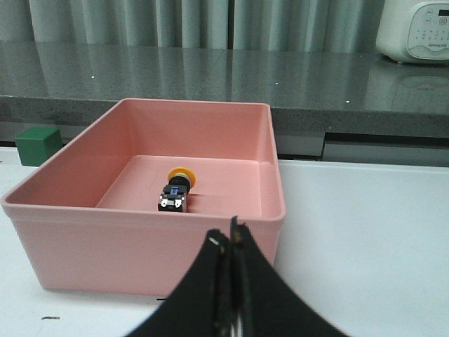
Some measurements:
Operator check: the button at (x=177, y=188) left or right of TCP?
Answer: left
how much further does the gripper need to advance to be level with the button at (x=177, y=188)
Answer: 28.8 cm
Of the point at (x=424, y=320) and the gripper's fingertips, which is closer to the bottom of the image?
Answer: the point at (x=424, y=320)
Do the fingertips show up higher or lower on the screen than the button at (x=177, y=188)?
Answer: lower
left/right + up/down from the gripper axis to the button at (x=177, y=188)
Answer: left 6.1 cm and down 11.1 cm
